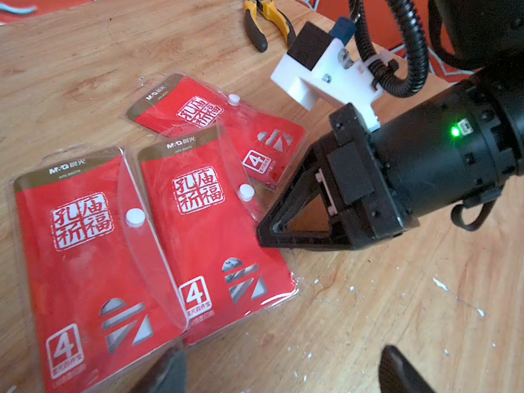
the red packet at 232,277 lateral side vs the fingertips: left
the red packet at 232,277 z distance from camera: 196 mm
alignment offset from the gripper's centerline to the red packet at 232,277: 33 mm left and 46 mm down
